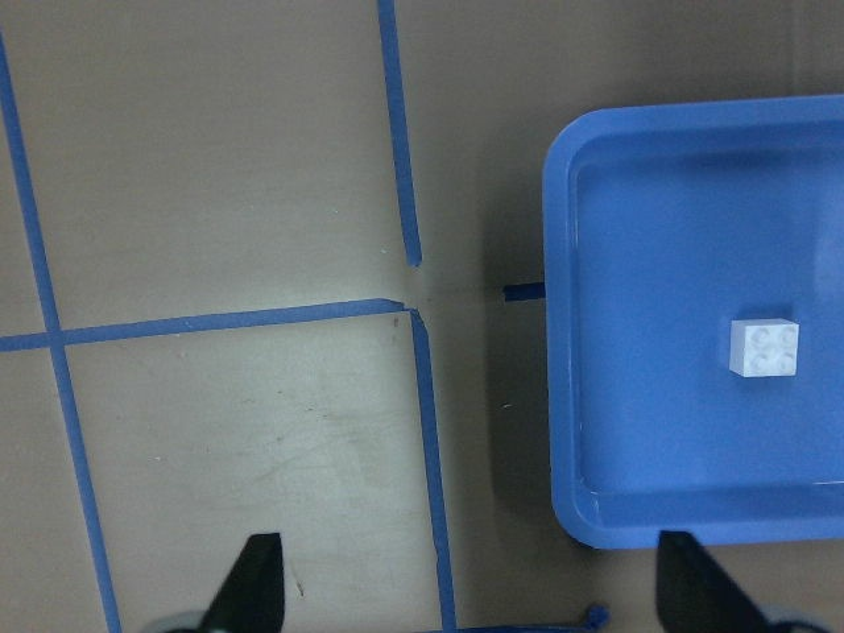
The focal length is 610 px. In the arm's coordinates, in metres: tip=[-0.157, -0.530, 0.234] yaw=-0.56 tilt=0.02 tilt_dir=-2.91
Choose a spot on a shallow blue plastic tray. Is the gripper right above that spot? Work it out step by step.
Shallow blue plastic tray: pixel (695, 214)
Spot straight below the gripper: (453, 358)
Error right in the image ≈ 0.151 m
Error up in the image ≈ 0.089 m
Image right, in the arm's axes = (cos(yaw), sin(yaw)) = (cos(-0.56), sin(-0.56)) = (0.847, -0.531)
Image up, in the arm's axes = (-sin(yaw), cos(yaw)) = (0.531, 0.847)
Move = error right * image right + error up * image up = 0.151 * (0.847, -0.531) + 0.089 * (0.531, 0.847) = (0.175, -0.005) m
New position = tip + move = (-0.157, -0.530) + (0.175, -0.005) = (0.018, -0.535) m
Distance to move = sqrt(0.175^2 + (-0.005)^2) = 0.175 m
Lined up (within 0.02 m)? 0.175 >= 0.02, so no
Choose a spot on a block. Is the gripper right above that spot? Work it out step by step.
Block: pixel (762, 343)
Spot straight below the gripper: (453, 358)
Error right in the image ≈ 0.187 m
Error up in the image ≈ 0.011 m
Image right, in the arm's axes = (cos(yaw), sin(yaw)) = (cos(-0.56), sin(-0.56)) = (0.847, -0.531)
Image up, in the arm's axes = (-sin(yaw), cos(yaw)) = (0.531, 0.847)
Move = error right * image right + error up * image up = 0.187 * (0.847, -0.531) + 0.011 * (0.531, 0.847) = (0.164, -0.090) m
New position = tip + move = (-0.157, -0.530) + (0.164, -0.090) = (0.007, -0.620) m
Distance to move = sqrt(0.164^2 + (-0.090)^2) = 0.187 m
Lined up (within 0.02 m)? 0.187 >= 0.02, so no
